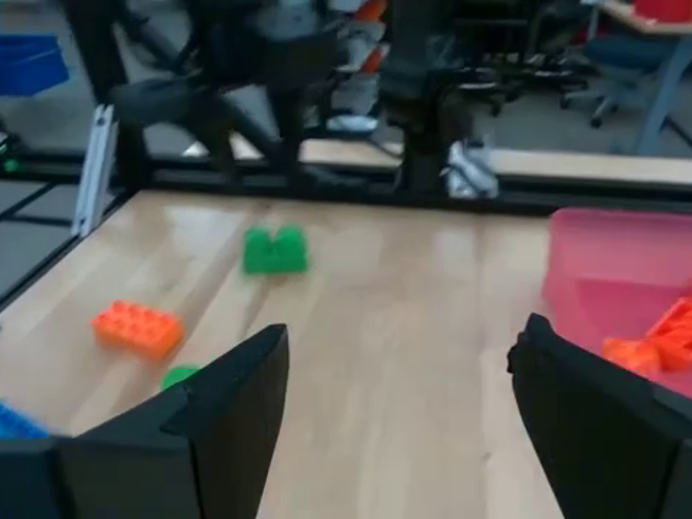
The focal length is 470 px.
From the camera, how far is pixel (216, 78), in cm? It's roughly 31.1 centimetres from the lens.
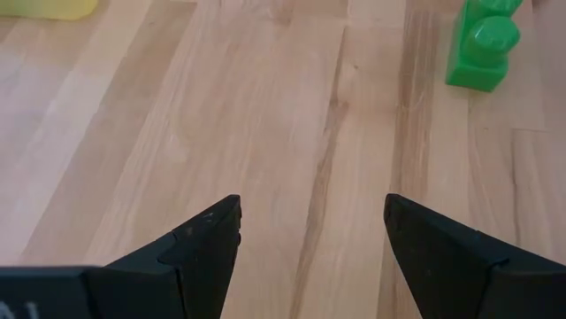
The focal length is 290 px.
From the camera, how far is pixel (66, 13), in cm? It's roughly 27.2 centimetres from the lens.
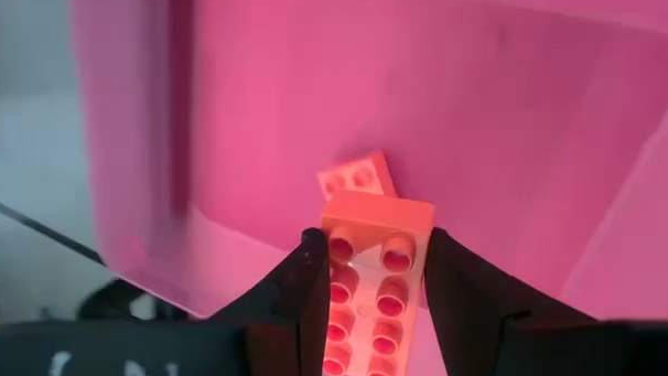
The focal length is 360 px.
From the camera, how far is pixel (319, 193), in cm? It's roughly 21.2 centimetres from the lens.
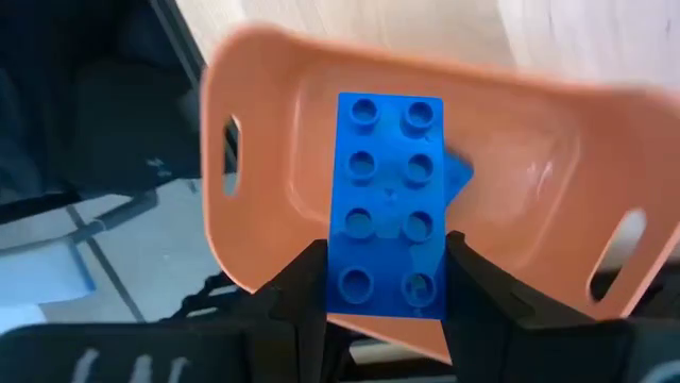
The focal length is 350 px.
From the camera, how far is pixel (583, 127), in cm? It's roughly 17.8 centimetres from the lens.
